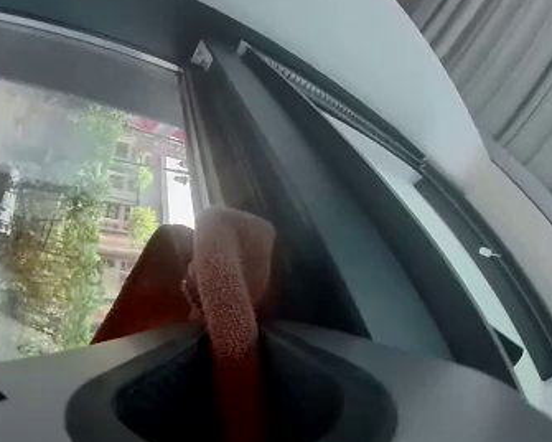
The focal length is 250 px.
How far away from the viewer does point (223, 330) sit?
91 millimetres

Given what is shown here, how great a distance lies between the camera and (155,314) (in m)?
0.106

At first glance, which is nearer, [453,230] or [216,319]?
[216,319]

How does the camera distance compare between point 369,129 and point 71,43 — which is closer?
point 71,43

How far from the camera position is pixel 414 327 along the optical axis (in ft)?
0.357

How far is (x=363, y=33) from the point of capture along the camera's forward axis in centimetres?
49.0

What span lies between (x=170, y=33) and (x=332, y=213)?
42.5 centimetres

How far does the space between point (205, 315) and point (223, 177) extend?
4.90 inches

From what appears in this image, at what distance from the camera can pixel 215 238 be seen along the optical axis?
0.103 m

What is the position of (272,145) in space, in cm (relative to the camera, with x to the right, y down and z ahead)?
(-0.1, -4.9, 15.8)

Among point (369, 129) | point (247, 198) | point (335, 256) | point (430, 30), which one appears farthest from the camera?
point (430, 30)

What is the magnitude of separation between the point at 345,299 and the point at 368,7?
637 mm

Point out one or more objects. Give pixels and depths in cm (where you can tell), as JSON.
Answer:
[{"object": "cloth", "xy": [228, 320], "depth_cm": 9.4}, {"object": "dark frame bar", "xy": [289, 208], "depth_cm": 14.2}, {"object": "window glass", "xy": [9, 239]}]

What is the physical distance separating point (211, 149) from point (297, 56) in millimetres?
407

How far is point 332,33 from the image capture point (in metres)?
0.470

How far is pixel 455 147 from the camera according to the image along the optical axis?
1001 millimetres

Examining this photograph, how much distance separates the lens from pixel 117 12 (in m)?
0.272

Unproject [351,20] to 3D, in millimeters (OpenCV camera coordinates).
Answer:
(187, -441, 456)
